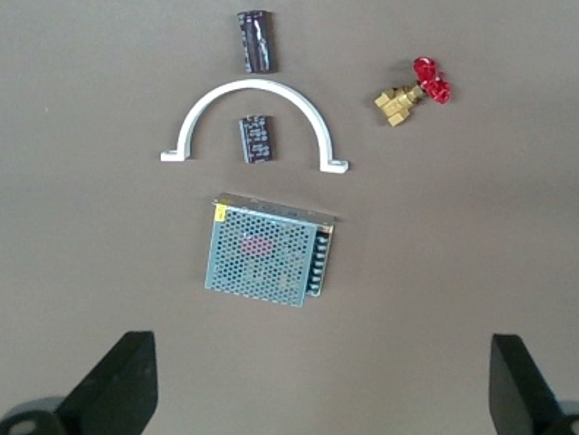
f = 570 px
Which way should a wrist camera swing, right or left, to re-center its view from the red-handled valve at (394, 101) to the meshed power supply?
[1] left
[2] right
1
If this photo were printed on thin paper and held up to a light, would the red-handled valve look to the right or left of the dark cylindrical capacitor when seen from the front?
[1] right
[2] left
1
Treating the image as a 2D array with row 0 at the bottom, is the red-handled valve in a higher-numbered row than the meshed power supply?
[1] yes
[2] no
1
